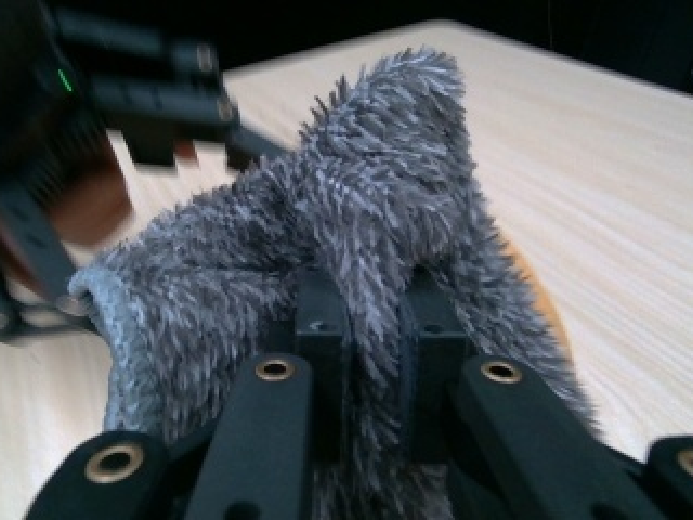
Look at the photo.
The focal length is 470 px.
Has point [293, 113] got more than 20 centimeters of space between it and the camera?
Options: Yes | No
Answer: Yes
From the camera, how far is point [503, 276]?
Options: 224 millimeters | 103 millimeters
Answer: 103 millimeters
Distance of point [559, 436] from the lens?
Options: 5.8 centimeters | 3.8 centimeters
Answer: 5.8 centimeters
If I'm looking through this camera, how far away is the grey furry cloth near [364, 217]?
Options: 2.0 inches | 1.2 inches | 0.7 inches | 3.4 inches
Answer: 3.4 inches
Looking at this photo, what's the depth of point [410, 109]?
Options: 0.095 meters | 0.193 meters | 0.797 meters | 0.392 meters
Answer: 0.095 meters
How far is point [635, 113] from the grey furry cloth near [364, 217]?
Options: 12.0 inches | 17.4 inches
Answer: 17.4 inches
